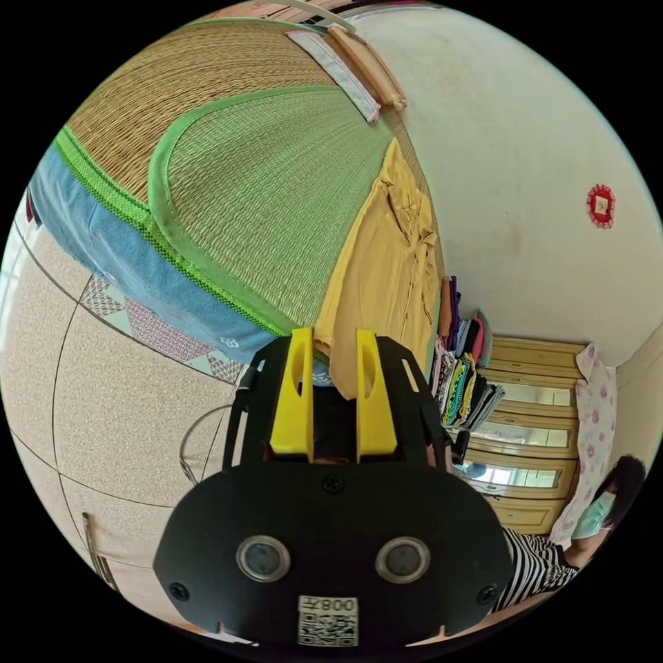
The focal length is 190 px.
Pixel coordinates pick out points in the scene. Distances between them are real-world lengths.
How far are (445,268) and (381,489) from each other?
1.611 meters

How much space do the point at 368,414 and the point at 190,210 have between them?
17.9 cm

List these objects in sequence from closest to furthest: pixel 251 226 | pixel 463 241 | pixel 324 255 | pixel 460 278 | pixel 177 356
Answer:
pixel 251 226
pixel 324 255
pixel 177 356
pixel 463 241
pixel 460 278

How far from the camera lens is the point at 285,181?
0.566 ft

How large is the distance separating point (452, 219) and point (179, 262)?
4.420 ft

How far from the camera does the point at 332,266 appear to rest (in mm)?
250

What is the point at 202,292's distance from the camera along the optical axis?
0.139m

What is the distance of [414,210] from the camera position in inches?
22.19

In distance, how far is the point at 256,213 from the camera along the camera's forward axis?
0.500ft

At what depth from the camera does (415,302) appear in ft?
1.982

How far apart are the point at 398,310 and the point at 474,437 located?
1.830 m

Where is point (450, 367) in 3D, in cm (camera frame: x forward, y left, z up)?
(105.2, -71.5, -18.7)

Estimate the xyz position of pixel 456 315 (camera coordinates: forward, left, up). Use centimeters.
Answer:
(108.5, -78.4, 13.8)

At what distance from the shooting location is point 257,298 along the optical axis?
0.165 metres

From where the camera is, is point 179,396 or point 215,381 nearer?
point 179,396

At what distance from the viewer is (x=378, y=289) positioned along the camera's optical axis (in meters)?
0.377

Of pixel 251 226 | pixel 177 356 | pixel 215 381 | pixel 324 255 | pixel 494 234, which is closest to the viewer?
pixel 251 226

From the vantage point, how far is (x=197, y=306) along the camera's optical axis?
150 millimetres

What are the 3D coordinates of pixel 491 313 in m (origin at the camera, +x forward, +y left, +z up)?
(1.472, -1.498, 0.220)

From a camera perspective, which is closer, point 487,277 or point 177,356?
point 177,356

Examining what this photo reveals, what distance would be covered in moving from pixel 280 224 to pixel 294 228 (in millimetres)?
21

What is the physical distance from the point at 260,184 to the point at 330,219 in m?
0.113

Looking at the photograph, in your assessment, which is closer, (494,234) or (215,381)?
(215,381)
